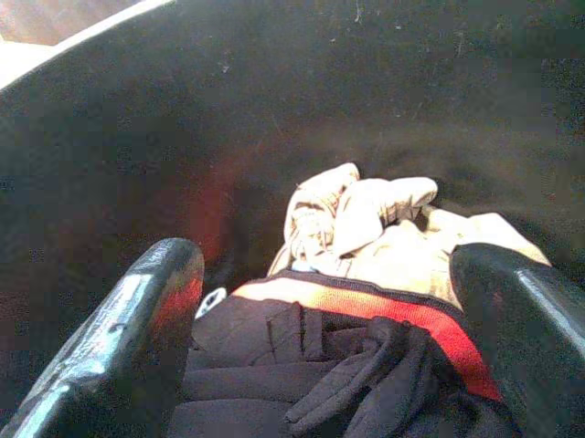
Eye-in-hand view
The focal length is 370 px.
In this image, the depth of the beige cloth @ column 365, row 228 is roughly 243 millimetres.
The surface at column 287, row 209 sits 285 millimetres from the camera.
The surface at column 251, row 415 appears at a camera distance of 156 millimetres.
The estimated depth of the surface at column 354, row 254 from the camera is 242 millimetres.
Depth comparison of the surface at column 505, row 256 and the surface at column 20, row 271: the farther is the surface at column 20, row 271.
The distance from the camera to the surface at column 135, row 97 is 214 millimetres.
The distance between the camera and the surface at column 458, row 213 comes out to 257 millimetres.
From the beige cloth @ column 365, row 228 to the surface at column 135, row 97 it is 159 millimetres.
